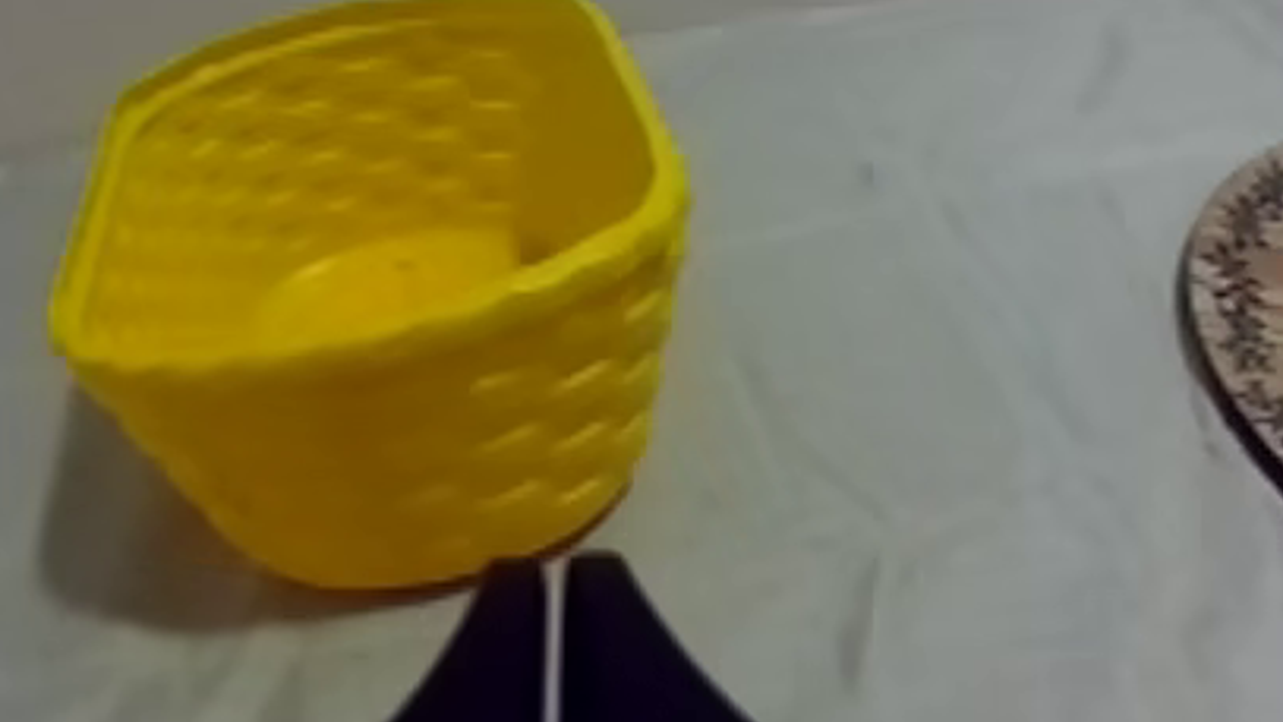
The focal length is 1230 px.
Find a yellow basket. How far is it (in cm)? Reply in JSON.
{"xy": [332, 392], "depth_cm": 31.3}
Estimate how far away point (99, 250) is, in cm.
38.1
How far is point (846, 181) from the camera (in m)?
0.540
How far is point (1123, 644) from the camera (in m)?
0.319
